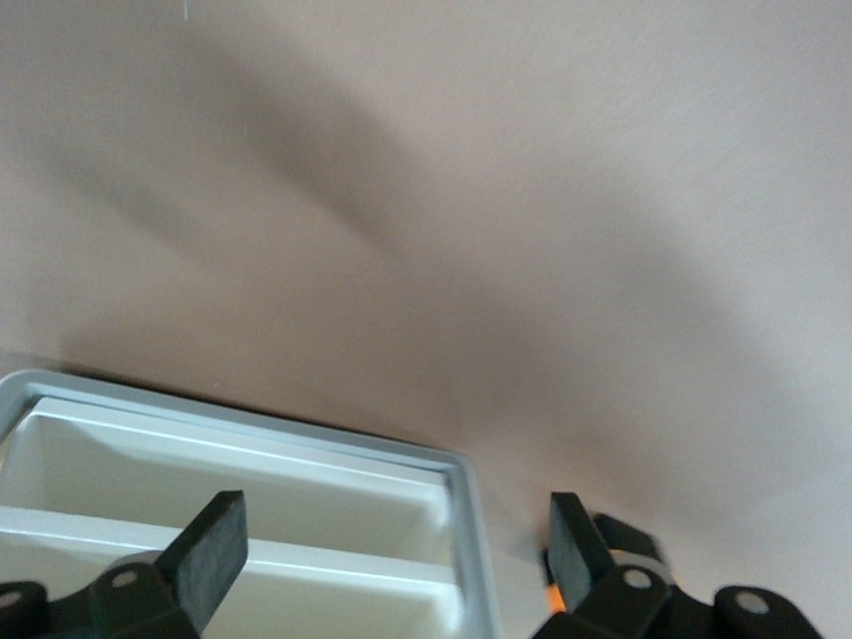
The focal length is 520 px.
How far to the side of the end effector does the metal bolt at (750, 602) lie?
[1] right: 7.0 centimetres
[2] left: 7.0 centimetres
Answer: [1]
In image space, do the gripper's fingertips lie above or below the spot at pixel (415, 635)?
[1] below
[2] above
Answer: [2]
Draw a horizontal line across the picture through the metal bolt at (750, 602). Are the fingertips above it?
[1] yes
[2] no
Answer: [1]
